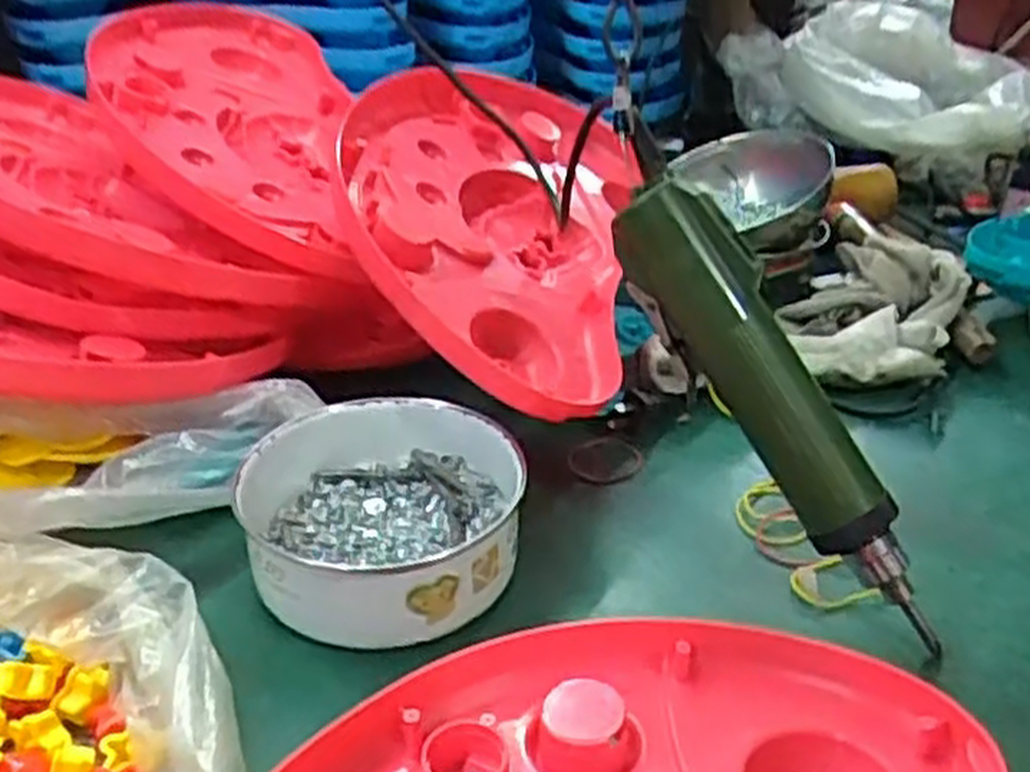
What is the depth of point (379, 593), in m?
0.494
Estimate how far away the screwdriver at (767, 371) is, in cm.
48.0
